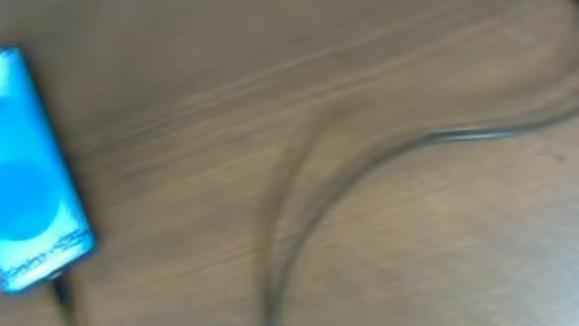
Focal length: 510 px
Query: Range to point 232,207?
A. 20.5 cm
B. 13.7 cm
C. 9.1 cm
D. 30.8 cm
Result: D. 30.8 cm
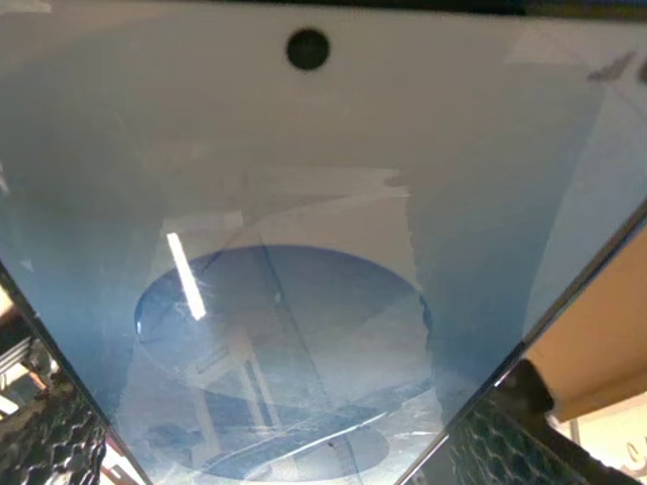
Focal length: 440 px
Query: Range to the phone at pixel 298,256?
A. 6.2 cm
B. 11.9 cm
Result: A. 6.2 cm
